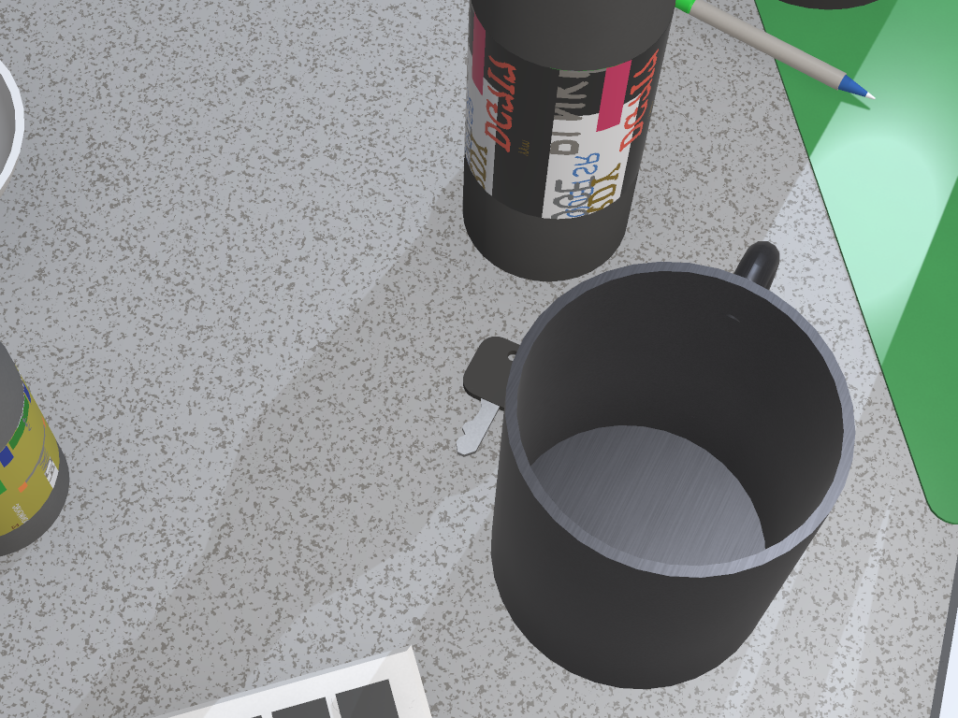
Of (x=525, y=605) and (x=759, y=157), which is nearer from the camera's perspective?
(x=525, y=605)

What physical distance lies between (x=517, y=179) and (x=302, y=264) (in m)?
0.093

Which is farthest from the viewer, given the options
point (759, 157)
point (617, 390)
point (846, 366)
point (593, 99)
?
point (759, 157)

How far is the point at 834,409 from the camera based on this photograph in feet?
1.246

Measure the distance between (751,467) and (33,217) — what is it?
266 millimetres

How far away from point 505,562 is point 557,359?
6.2 cm

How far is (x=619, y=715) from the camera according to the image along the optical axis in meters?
0.436

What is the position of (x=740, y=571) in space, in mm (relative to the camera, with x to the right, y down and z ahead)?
(64, 52, 352)

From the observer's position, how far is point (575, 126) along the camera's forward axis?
1.407 feet

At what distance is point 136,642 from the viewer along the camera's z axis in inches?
17.43

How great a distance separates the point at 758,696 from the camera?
0.441 m

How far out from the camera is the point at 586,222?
47.8 cm

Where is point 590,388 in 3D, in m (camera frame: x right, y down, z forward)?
(0.035, 0.009, 0.447)

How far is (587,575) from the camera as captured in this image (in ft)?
1.211

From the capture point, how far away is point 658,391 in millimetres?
454

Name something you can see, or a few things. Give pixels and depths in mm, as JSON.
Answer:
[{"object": "mug", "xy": [663, 466], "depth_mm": 471}, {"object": "key", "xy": [486, 389], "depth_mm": 484}]

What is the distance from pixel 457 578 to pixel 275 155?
0.577 feet

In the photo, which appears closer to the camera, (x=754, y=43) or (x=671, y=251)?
(x=671, y=251)
